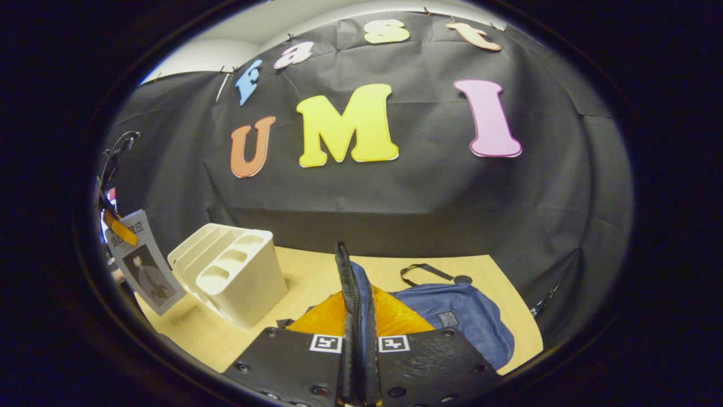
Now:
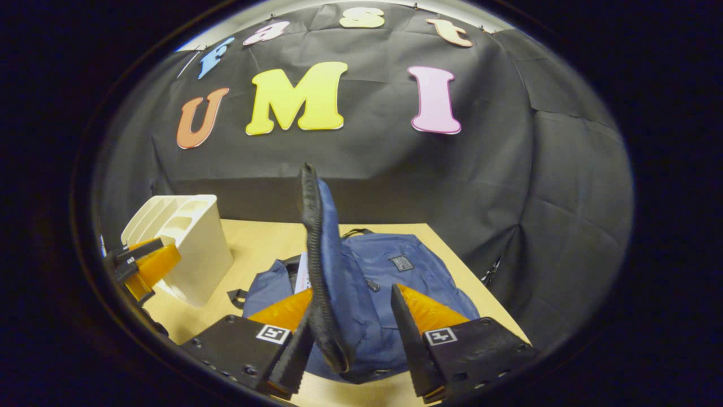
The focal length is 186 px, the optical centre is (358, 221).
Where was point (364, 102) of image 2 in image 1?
[416, 127]
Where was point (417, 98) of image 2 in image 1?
[472, 118]
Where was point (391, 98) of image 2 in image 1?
[443, 120]
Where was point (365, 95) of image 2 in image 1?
[416, 119]
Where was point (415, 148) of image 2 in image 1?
[476, 176]
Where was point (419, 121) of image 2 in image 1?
[478, 145]
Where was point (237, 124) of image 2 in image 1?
[289, 154]
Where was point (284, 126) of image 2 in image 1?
[338, 158]
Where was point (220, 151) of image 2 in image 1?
[275, 182]
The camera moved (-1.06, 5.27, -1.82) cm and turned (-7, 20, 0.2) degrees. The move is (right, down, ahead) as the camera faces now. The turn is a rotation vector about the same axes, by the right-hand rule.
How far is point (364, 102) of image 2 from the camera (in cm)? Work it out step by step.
Match in image 1: (416, 127)
Lens distortion: too large to triangulate
Depth ≈ 46.6 cm
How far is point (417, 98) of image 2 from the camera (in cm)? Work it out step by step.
Match in image 1: (472, 118)
Lens distortion: too large to triangulate
Depth ≈ 43.9 cm
